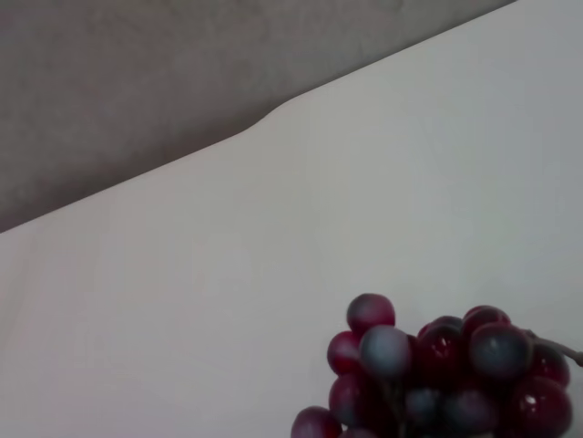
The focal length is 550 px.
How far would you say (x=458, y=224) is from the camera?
12.53 inches

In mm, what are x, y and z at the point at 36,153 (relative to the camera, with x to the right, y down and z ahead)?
(-263, -67, 562)

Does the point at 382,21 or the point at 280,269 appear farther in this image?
the point at 382,21

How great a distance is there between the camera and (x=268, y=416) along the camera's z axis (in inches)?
10.79

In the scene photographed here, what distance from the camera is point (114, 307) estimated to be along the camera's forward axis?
0.40 metres

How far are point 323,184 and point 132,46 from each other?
0.755 feet

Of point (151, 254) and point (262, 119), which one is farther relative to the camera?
point (262, 119)

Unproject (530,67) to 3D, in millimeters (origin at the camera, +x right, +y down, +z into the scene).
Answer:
(168, -110, 401)

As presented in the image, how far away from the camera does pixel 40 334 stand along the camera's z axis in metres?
0.41

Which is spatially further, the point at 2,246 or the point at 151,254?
the point at 2,246

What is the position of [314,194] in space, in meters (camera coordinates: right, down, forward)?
(0.012, -0.018, 0.398)

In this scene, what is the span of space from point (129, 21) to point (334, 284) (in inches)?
12.24

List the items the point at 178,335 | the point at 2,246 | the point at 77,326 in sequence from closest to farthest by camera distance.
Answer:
1. the point at 178,335
2. the point at 77,326
3. the point at 2,246

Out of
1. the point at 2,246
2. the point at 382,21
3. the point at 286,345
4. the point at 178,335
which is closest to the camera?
the point at 286,345

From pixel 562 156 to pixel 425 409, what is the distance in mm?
219

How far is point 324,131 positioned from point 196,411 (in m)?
0.25

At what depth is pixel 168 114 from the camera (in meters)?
0.54

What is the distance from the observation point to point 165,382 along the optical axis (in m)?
0.32

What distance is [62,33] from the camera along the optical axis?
1.595ft

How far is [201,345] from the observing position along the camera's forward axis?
331 millimetres

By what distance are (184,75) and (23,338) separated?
10.38 inches

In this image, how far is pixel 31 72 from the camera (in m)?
0.51

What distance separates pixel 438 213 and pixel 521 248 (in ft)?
0.19
